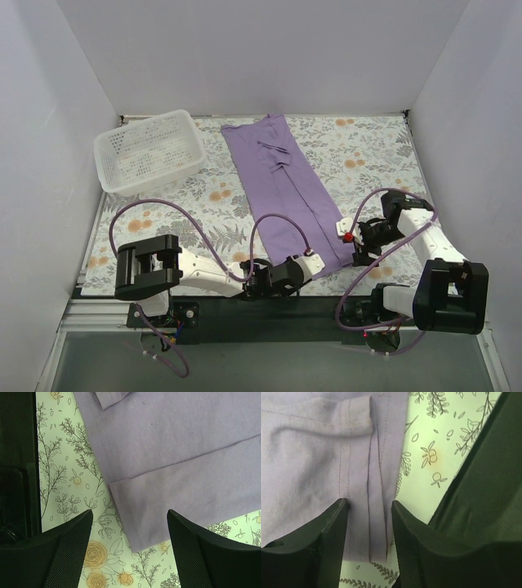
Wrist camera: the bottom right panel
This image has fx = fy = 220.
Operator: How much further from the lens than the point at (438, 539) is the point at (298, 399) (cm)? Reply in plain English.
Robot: 6.0 centimeters, approximately.
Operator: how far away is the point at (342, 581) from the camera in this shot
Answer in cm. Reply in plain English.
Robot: Roughly 16.0 centimeters.
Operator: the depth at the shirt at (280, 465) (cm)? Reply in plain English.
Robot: 14.7 centimeters or so.
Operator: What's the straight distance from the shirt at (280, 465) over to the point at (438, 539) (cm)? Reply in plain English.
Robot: The distance is about 12.1 centimeters.
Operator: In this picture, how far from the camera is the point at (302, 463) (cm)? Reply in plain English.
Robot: Around 14.5 centimeters.
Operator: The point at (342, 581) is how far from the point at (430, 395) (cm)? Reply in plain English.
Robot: Approximately 14.6 centimeters.
